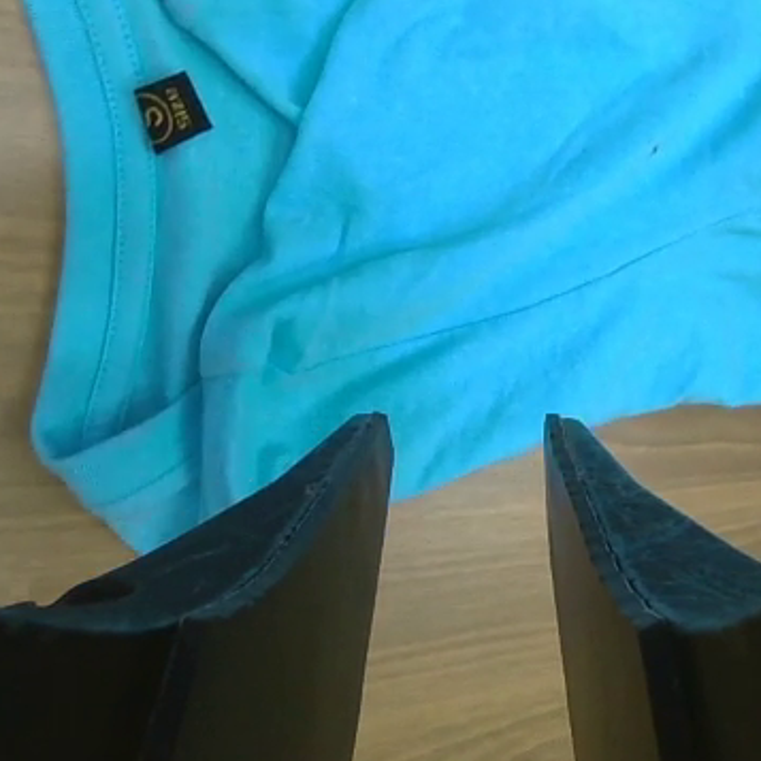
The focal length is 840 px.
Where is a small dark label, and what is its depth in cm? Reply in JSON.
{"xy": [167, 103], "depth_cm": 21.8}
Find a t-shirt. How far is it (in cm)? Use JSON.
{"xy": [476, 126], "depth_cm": 25.5}
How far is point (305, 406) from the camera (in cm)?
24.5
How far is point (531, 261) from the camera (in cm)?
26.9
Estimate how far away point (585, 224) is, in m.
0.28
